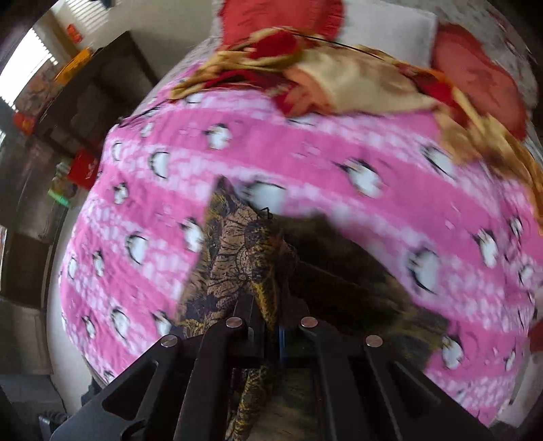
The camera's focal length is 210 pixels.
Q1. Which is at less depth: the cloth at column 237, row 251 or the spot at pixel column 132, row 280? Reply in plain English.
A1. Comparing how far the cloth at column 237, row 251 and the spot at pixel column 132, row 280 are from the camera, the nearer is the cloth at column 237, row 251.

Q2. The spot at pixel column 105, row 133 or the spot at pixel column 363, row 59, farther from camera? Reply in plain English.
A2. Of the pair the spot at pixel column 105, row 133 and the spot at pixel column 363, row 59, the one farther out is the spot at pixel column 105, row 133.

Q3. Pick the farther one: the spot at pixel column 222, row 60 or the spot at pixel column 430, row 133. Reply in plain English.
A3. Looking at the spot at pixel column 222, row 60 and the spot at pixel column 430, row 133, the one further back is the spot at pixel column 222, row 60.

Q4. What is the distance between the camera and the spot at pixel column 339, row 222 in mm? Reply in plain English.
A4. Seen from the camera, the spot at pixel column 339, row 222 lies at a depth of 185 mm.

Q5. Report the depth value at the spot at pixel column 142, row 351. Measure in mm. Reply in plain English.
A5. In this image, the depth of the spot at pixel column 142, row 351 is roughly 227 mm.

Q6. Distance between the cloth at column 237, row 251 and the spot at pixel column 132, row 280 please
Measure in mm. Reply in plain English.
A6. The vector from the cloth at column 237, row 251 to the spot at pixel column 132, row 280 has a length of 236 mm.

